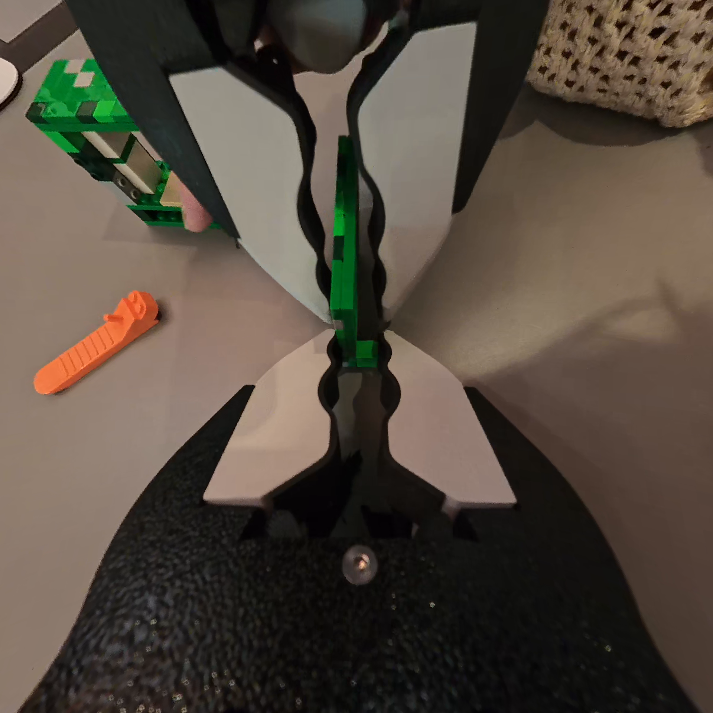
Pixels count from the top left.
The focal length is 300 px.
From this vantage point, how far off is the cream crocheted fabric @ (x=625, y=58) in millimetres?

140 mm

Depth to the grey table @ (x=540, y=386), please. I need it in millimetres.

134 mm

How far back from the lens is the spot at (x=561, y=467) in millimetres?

125 mm

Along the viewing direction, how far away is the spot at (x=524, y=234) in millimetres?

156 mm

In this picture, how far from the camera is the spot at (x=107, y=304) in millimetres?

171 mm

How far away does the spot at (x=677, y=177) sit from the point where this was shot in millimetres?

155 mm

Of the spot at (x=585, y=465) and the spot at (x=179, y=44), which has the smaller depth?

the spot at (x=179, y=44)

